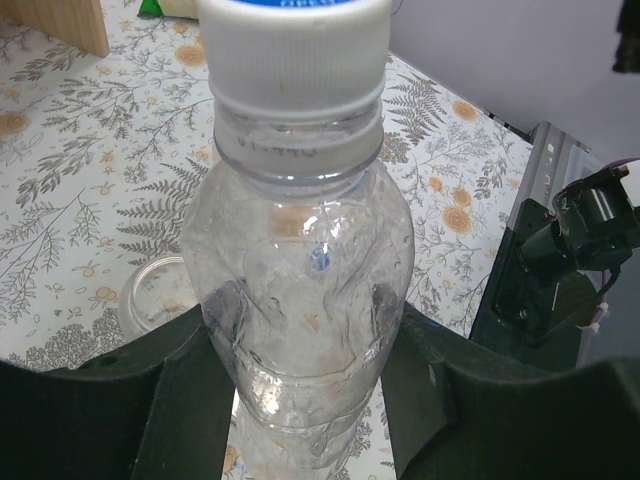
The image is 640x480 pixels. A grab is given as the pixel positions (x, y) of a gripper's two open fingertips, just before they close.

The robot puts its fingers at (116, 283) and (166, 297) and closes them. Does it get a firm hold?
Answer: Yes

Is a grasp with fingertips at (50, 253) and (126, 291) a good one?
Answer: No

